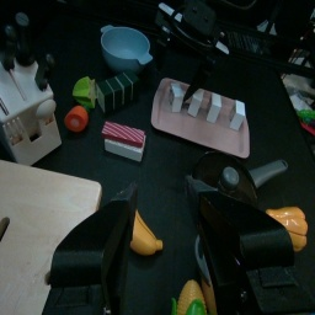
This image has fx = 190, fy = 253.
**Question:** Guess how far the white knife block located at <25, 105> is from the lens. Use cm.
**Answer:** 28.2 centimeters

**Question:** Estimate how far from the lens the cutting board located at <37, 209> is. Use cm.
**Answer:** 19.7 centimeters

**Question:** In three-dimensional space, how far apart are pixel <167, 207> and the striped block located at <124, 138>, in cm?
**Answer:** 13.1 centimeters

**Question:** camera to the banana located at <143, 234> distance pls
Use cm.
**Answer:** 30.3 centimeters

**Question:** In this picture, how far from the camera is pixel <182, 77>, in cm?
**Answer:** 60.1 centimeters

**Question:** Estimate how far from the lens the striped block located at <124, 138> is. Use cm.
**Answer:** 38.1 centimeters

